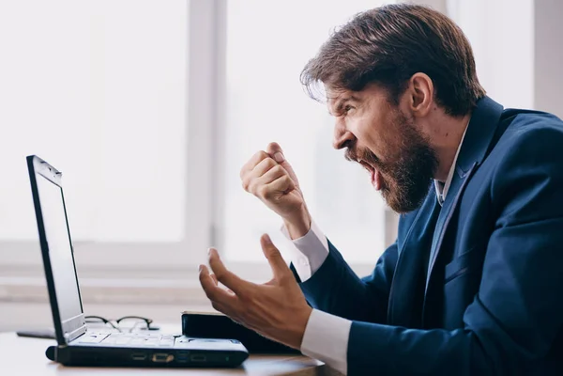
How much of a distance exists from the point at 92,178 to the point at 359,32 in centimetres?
124

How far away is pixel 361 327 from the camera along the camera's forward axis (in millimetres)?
893

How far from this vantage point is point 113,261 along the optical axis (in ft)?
7.06

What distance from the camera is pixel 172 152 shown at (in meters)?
2.22

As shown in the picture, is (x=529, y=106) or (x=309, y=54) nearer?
(x=529, y=106)

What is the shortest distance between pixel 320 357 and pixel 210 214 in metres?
1.34

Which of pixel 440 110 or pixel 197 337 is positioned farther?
pixel 440 110

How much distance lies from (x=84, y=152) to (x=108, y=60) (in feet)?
1.10

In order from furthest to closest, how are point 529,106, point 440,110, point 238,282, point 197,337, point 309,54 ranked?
point 309,54 > point 529,106 > point 440,110 > point 197,337 > point 238,282

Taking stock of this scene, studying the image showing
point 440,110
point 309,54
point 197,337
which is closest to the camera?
point 197,337

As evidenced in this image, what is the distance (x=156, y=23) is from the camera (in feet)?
7.44

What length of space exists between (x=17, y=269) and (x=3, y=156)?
401 mm

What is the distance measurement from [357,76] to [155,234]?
1140 mm

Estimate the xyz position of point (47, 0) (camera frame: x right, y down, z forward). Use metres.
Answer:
(-0.84, -0.67, 2.29)

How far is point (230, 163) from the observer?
2215mm

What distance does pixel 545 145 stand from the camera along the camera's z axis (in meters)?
0.95

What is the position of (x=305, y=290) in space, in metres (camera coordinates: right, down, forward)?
(0.05, 0.22, 1.34)

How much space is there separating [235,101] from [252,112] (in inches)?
2.9

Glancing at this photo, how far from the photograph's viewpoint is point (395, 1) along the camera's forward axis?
2123mm

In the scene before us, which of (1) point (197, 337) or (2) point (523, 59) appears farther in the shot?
(2) point (523, 59)

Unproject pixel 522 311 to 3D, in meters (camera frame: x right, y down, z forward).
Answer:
(0.32, 0.16, 0.84)

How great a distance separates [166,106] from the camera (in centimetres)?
224

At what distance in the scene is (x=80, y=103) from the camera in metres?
2.25
